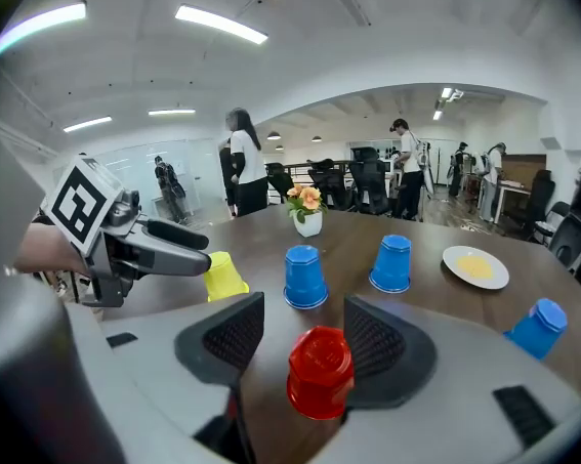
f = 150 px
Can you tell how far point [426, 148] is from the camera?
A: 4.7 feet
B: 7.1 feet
A

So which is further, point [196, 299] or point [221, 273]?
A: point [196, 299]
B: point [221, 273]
A

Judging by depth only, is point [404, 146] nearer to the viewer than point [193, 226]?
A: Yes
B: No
A

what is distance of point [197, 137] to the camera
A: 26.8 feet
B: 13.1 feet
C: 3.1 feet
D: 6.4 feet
B

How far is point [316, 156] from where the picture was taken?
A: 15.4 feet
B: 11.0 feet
A

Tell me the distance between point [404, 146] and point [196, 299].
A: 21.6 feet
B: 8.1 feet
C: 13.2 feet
B

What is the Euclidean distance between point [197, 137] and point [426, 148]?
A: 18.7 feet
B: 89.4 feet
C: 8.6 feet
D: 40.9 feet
A

